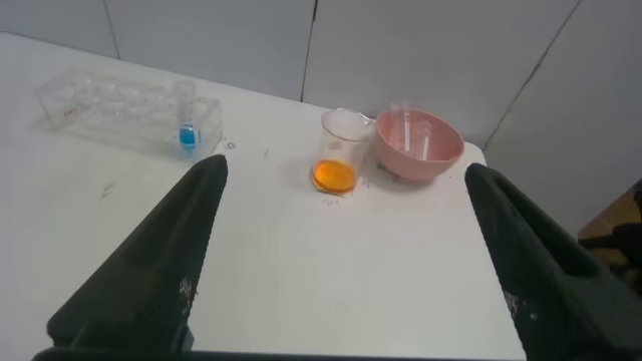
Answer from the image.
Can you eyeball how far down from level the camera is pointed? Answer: 43 degrees.
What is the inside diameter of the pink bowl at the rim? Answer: 0.14 m.
